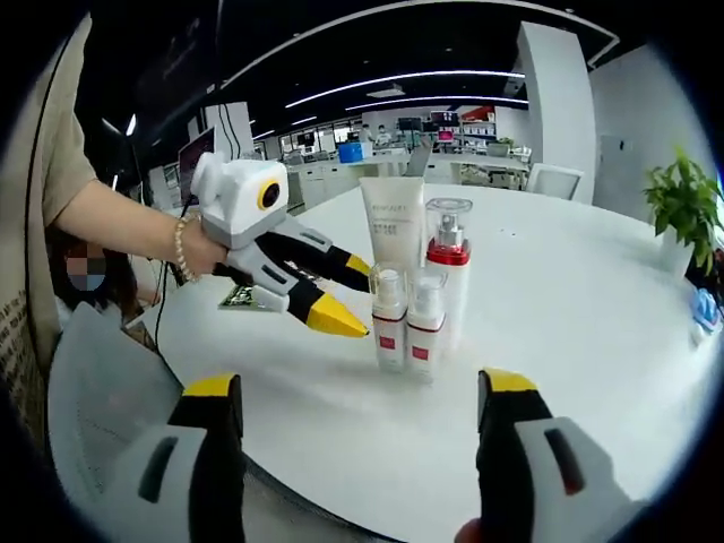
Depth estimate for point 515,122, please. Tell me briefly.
Close to 369.8 centimeters.

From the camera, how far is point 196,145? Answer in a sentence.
I'd estimate 52.8 centimeters.

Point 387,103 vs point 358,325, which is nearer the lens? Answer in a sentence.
Point 358,325 is in front.

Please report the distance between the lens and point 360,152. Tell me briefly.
Maybe 268.0 centimeters.

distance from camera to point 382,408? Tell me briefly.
Approximately 20.0 centimeters.

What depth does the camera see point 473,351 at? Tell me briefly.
Approximately 23.9 centimeters.

